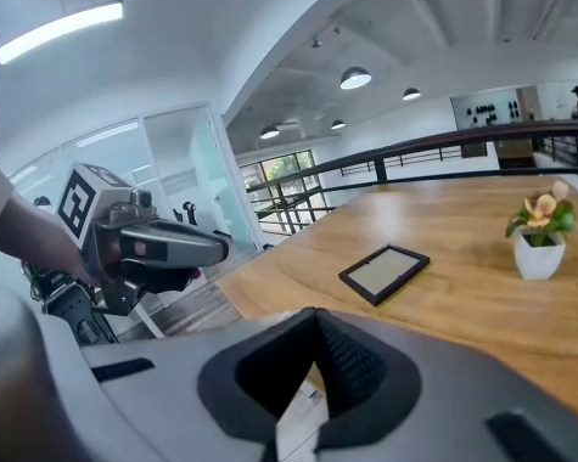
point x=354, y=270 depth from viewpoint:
0.363 m
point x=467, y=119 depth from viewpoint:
3.370 m
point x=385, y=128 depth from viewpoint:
4.830 m
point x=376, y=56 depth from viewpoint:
2.859 m
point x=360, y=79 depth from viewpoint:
2.182 m
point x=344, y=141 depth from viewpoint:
5.909 m
